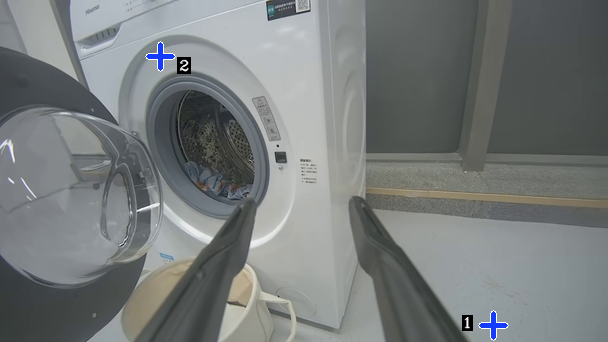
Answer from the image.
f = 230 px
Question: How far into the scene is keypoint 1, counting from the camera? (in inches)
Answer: approximately 22.3 in

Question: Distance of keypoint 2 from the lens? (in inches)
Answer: approximately 18.0 in

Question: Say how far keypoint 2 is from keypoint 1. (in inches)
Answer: approximately 39.3 in

